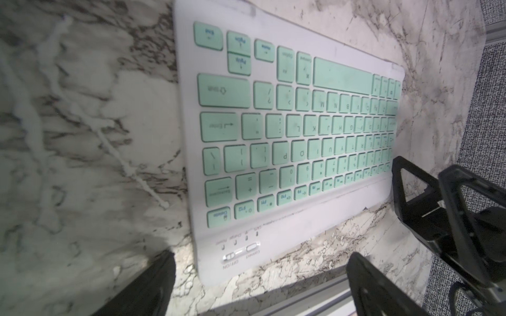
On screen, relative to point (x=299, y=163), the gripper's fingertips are lower.
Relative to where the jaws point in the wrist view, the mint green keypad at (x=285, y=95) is 7.1 cm up.
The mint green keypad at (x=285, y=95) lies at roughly 11.7 cm from the camera.
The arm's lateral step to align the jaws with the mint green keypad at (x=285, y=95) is 1.8 cm right.
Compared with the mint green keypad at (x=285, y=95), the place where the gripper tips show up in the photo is lower.
